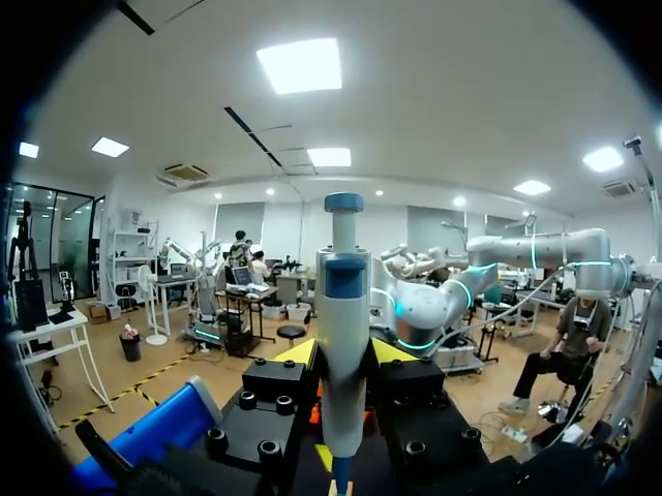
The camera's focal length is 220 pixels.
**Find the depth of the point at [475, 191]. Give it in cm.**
358.7

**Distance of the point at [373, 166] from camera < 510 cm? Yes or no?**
Yes.

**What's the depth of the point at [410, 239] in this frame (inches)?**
201.1

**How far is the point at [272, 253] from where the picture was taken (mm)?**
5032

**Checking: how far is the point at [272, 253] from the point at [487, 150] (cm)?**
475.0

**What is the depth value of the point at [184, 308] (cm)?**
334.3

